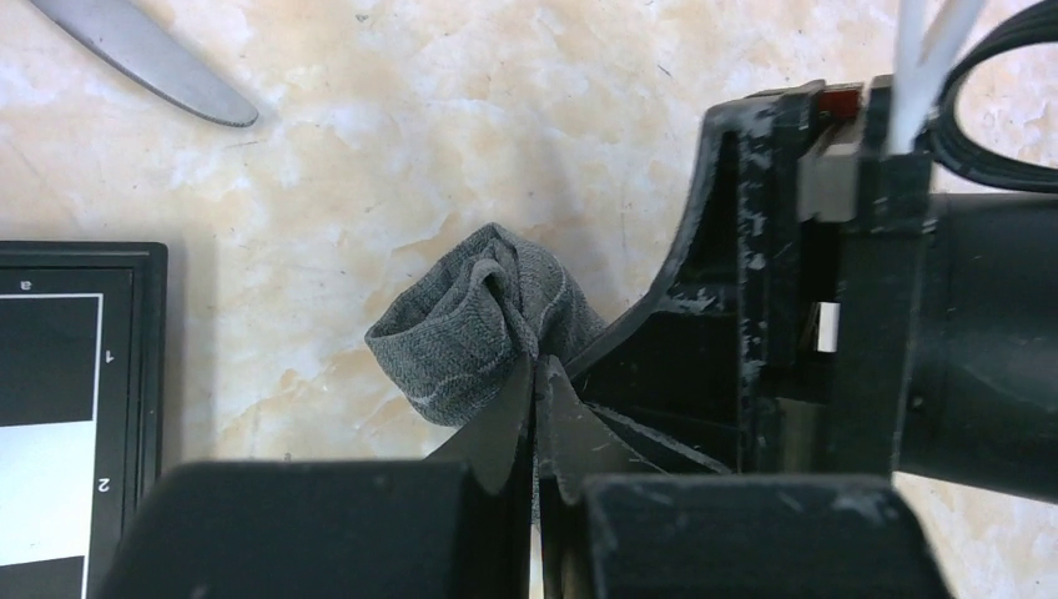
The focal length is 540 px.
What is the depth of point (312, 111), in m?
0.197
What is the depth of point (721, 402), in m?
0.124
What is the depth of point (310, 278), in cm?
18.9
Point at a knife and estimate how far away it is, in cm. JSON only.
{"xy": [152, 50], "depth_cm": 17.6}
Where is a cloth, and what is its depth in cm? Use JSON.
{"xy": [494, 308], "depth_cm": 14.5}
